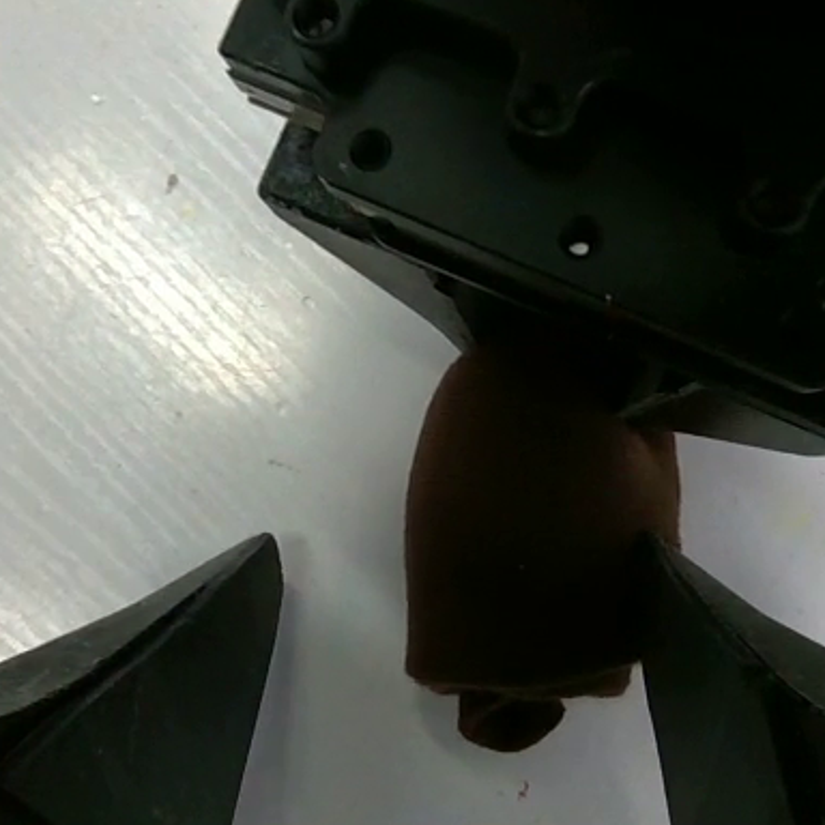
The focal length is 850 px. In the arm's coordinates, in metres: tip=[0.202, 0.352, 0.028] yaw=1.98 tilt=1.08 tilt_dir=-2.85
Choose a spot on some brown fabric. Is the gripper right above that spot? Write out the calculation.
Brown fabric: at (536, 488)
Spot straight below the gripper: (453, 562)
Offset right in the image ≈ 0.010 m
Offset up in the image ≈ 0.011 m
Image right, in the arm's axes = (cos(yaw), sin(yaw)) = (cos(1.98), sin(1.98)) = (-0.398, 0.917)
Image up, in the arm's axes = (-sin(yaw), cos(yaw)) = (-0.917, -0.398)
Move = offset right * image right + offset up * image up = 0.010 * (-0.398, 0.917) + 0.011 * (-0.917, -0.398) = (-0.014, 0.005) m
Target = tip + move = (0.202, 0.352) + (-0.014, 0.005) = (0.188, 0.357) m
Distance to move = sqrt((-0.014)^2 + 0.005^2) = 0.015 m
Lined up (within 0.02 m)? 0.015 < 0.02, so yes
